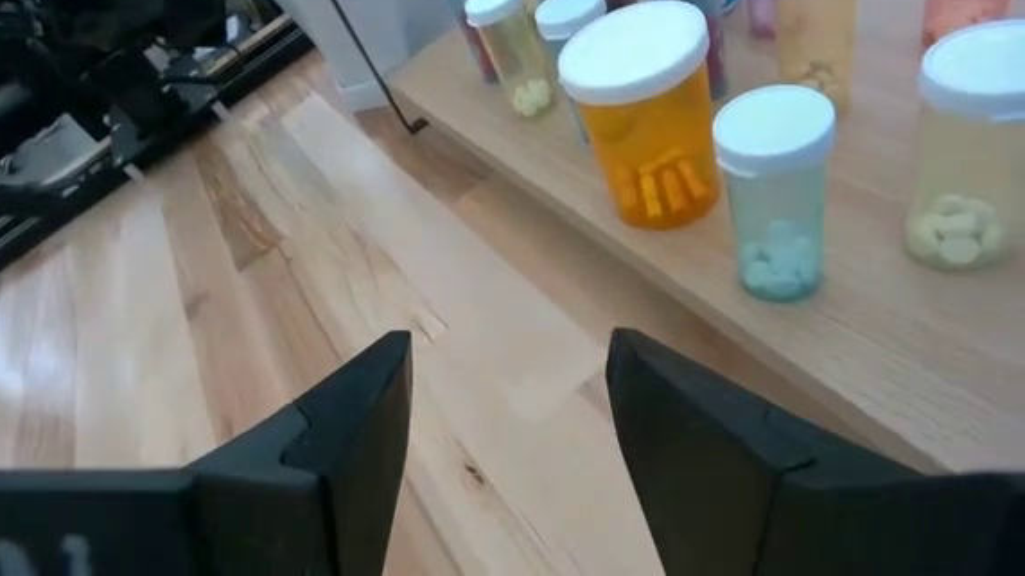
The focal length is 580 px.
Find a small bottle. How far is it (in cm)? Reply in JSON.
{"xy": [776, 151], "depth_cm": 13.5}
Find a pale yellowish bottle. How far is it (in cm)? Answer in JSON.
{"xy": [823, 0], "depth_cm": 18.1}
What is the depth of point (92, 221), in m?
0.576
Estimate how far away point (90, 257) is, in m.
0.519
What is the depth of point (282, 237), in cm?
40.7
